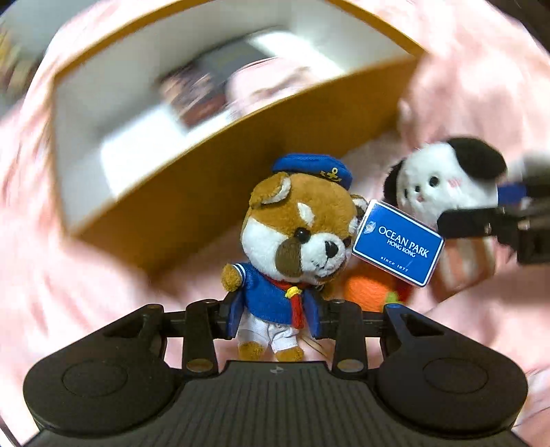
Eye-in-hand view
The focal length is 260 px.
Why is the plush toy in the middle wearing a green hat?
The hat on the plush toy in the middle is blue, not green.
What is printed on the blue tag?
The words "OCEAN PARK" in white
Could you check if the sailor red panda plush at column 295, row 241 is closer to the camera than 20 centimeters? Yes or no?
Yes
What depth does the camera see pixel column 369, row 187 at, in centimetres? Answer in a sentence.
The distance from the camera to pixel column 369, row 187 is 22.6 centimeters.
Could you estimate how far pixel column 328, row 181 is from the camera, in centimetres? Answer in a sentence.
From where the picture was taken, pixel column 328, row 181 is about 13.8 centimeters away.
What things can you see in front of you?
Plush toys, an open box, a tag, pink fabric and black gripper parts
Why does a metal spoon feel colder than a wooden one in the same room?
Metal conducts heat away from your hand faster than wood does.
